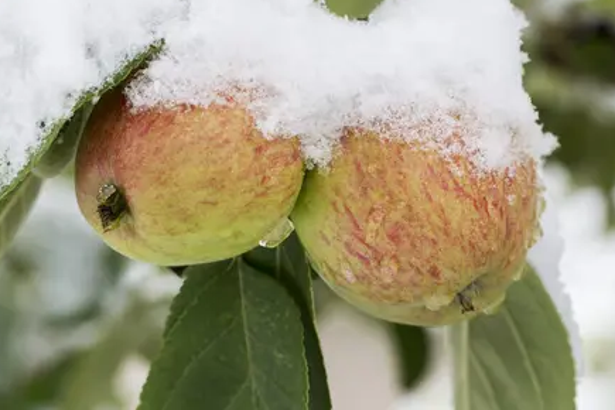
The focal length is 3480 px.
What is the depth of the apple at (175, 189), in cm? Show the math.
Edges: (74, 178), (303, 178)
Real span ≈ 5.6 cm
Apparent span = 303 − 74 = 229 px
Distance from the camera = focal length × real span / apparent span = 3480 × 5.6 / 229 = 85.1 cm
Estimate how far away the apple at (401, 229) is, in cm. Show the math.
Edges: (290, 218), (539, 218)
Real span ≈ 6.1 cm
Apparent span = 539 − 290 = 249 px
Distance from the camera = focal length × real span / apparent span = 3480 × 6.1 / 249 = 85.3 cm
